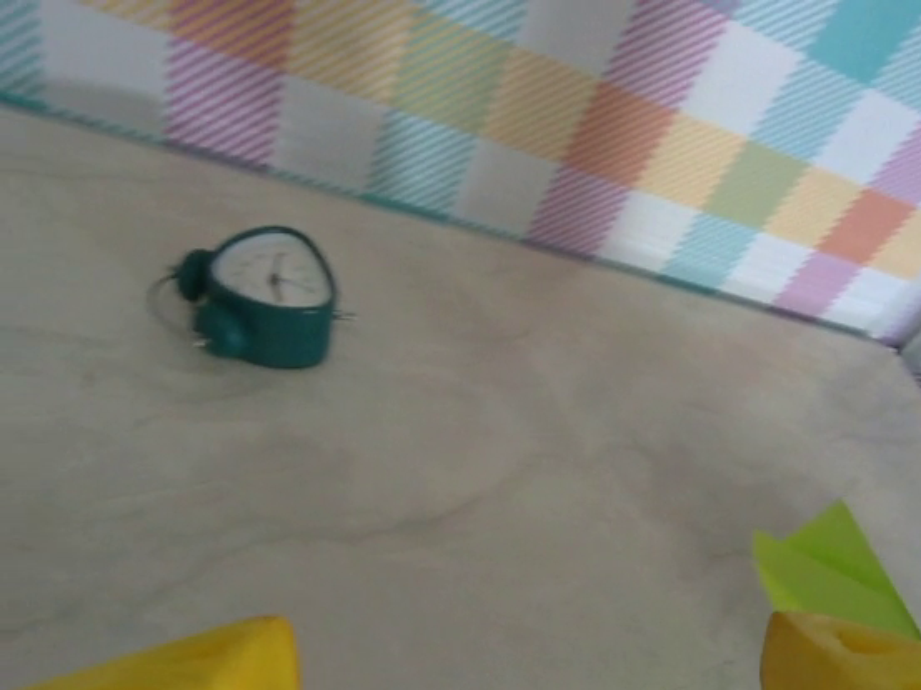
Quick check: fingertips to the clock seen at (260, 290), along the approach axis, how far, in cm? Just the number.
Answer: 32.8
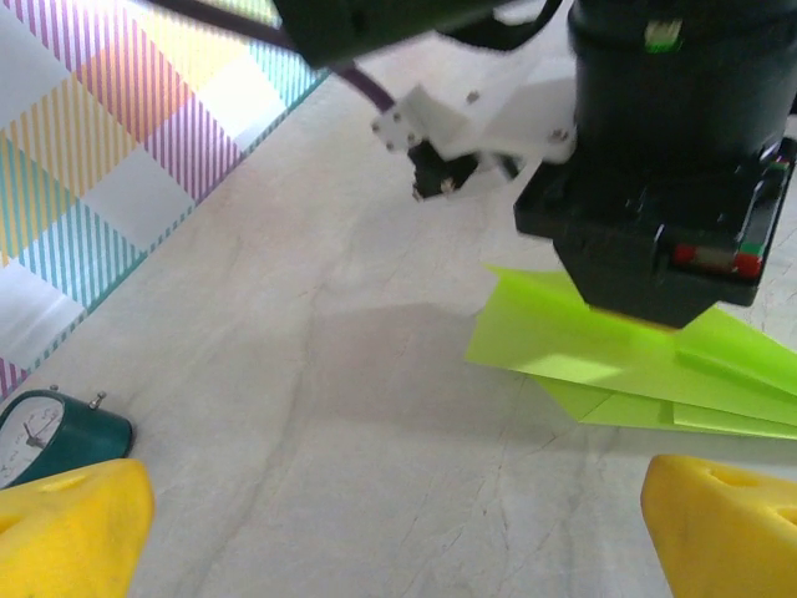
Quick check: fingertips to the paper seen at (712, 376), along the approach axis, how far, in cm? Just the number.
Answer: 11.7
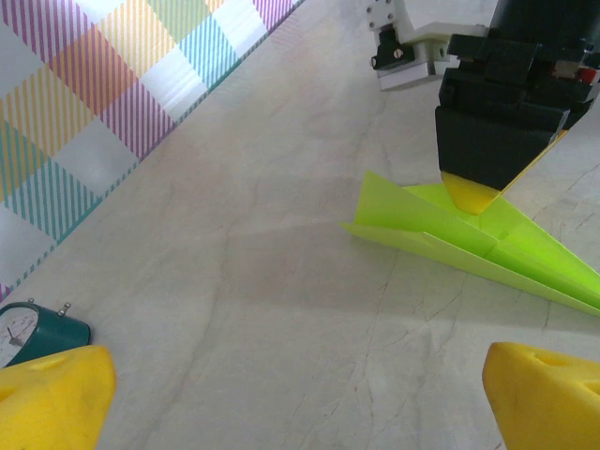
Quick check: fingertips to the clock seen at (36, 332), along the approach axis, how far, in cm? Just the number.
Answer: 17.7
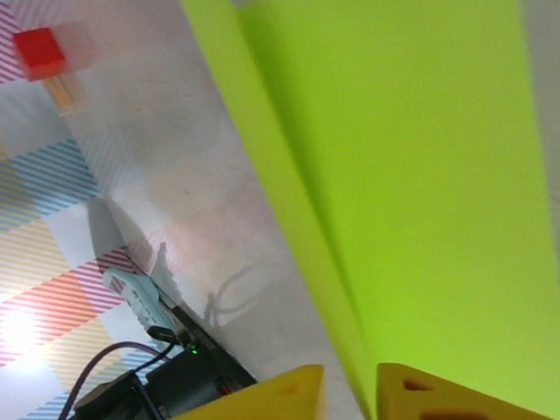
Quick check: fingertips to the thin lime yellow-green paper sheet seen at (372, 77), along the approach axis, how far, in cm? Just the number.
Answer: 5.2
